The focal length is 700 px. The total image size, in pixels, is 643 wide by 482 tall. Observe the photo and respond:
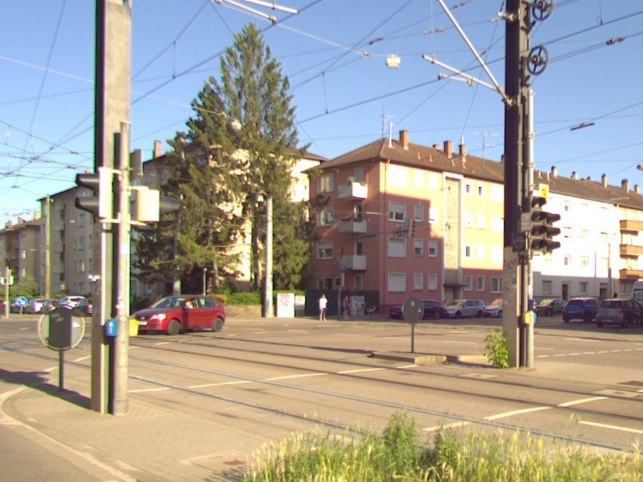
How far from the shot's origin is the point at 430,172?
5804 cm

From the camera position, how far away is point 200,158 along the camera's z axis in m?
54.2

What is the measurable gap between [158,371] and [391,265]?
41.4 m

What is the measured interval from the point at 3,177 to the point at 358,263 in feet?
109

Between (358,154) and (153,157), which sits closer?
(358,154)

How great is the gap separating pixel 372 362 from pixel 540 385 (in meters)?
5.02

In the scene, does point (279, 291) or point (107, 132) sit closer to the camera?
point (107, 132)

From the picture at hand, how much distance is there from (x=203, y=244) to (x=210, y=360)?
137ft

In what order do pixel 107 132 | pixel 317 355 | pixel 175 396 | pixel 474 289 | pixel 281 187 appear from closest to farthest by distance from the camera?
pixel 107 132 < pixel 175 396 < pixel 317 355 < pixel 281 187 < pixel 474 289

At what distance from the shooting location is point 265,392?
35.8 ft

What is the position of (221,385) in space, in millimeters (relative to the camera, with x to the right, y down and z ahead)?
(-1624, 2350, 11937)

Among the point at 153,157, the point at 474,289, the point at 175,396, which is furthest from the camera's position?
the point at 153,157

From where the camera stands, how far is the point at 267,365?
50.8ft

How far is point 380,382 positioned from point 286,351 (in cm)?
755

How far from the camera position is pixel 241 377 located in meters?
13.1

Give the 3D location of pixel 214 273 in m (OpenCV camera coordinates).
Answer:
(-7.72, 2.39, 54.17)

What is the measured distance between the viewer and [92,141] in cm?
943

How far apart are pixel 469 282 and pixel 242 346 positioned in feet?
136

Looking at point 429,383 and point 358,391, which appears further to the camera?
point 429,383

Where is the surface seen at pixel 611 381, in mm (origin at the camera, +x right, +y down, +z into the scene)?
(5060, 2393, 11476)

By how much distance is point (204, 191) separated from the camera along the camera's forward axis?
162ft

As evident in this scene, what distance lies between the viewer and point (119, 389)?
8778 mm

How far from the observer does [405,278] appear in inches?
2190
